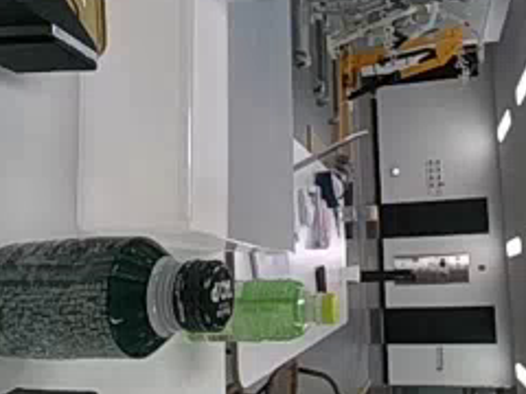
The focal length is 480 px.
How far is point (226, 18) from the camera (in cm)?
60.9
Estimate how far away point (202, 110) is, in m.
0.530
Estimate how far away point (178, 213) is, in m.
0.300
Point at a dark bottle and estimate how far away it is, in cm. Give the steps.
Pixel: (79, 298)
Edge pixels: (99, 239), (99, 357)
Span in pixels = 357 − 239 = 118 px
Actual span ≈ 6.0 cm
Depth = focal length × actual span / span in pixels = 480 × 6.0 / 118 = 24.4 cm
